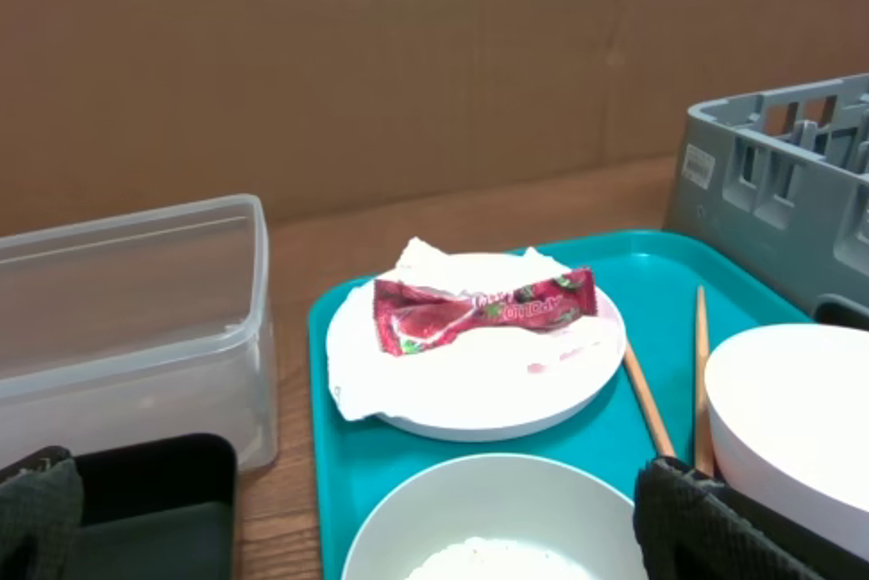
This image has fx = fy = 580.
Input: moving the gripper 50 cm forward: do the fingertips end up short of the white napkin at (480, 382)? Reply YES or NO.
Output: NO
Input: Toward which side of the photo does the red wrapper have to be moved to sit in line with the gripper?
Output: Left
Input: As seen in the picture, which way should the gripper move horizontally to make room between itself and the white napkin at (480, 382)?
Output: Left
